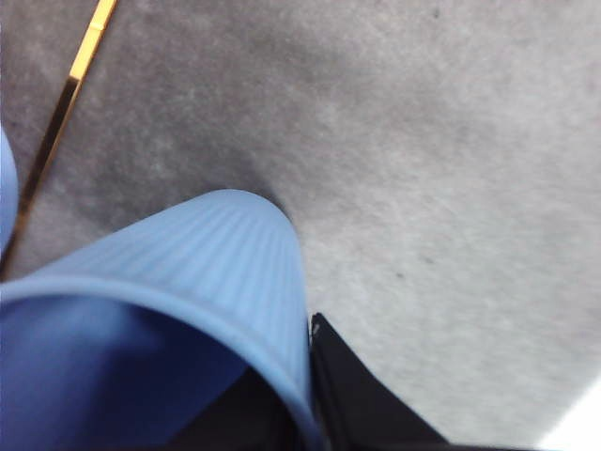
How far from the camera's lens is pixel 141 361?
126 mm

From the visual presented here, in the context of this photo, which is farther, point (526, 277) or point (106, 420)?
point (526, 277)

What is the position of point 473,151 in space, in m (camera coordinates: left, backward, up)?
(-0.067, -0.173, 0.030)

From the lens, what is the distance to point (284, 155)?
180 millimetres

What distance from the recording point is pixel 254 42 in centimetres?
17.0

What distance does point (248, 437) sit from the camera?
0.227 feet

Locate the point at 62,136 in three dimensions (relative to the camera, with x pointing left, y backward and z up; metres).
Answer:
(0.106, -0.186, 0.039)

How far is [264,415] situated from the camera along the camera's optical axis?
7.5cm

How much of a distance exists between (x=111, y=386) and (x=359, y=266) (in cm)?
10.9

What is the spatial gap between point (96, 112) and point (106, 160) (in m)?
0.02

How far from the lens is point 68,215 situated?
0.640 ft

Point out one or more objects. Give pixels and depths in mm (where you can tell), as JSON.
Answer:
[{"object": "gold cupboard wire", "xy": [66, 114]}, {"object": "cup wall", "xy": [216, 272], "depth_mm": 83}]

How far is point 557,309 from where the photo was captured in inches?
7.33

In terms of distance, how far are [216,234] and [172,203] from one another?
3.68 inches

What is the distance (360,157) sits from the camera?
17.7 centimetres

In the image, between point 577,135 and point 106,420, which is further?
point 577,135

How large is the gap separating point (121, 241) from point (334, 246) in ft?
0.36

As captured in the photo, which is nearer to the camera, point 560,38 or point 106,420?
point 106,420
